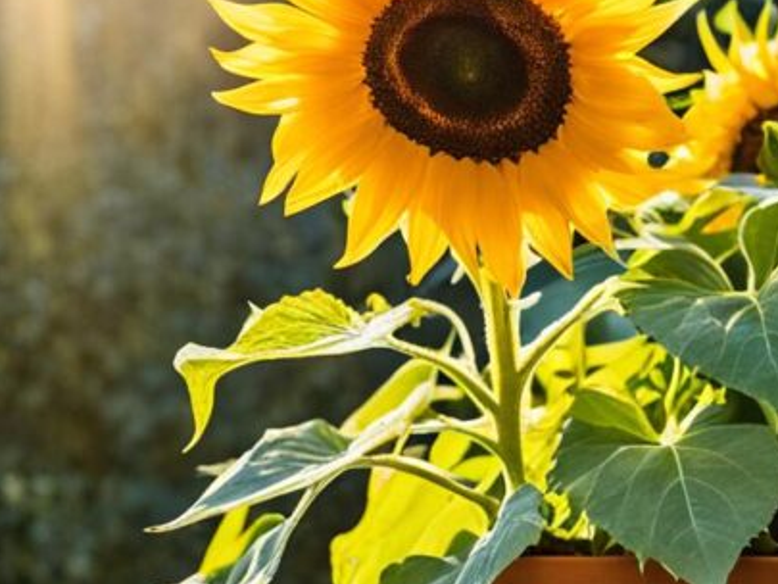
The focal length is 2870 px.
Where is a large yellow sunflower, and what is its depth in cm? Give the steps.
Location: (461, 64)
Endpoints: (214, 0), (673, 146)
Size in pixels = √((673 − 214)² + (146 − 0)²) = 482 px
Physical size ≈ 19.3 cm
Depth = focal length × physical size / size in pixels = 2870 × 19.3 / 482 = 114.9 cm
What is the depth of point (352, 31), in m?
1.143
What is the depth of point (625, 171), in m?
1.172
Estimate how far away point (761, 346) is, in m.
1.099
